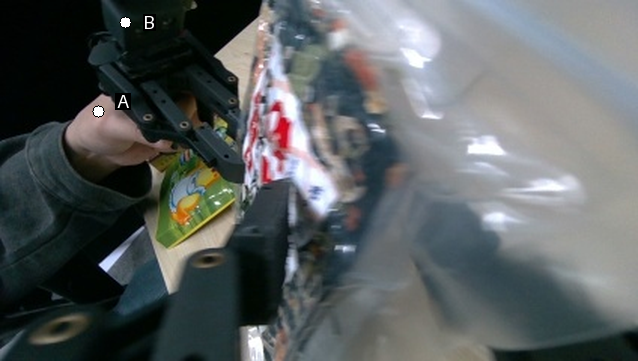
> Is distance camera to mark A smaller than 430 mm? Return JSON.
{"result": true}
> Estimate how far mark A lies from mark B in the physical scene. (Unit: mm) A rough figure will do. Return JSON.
{"result_mm": 110}
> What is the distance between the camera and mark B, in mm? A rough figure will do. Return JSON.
{"result_mm": 203}
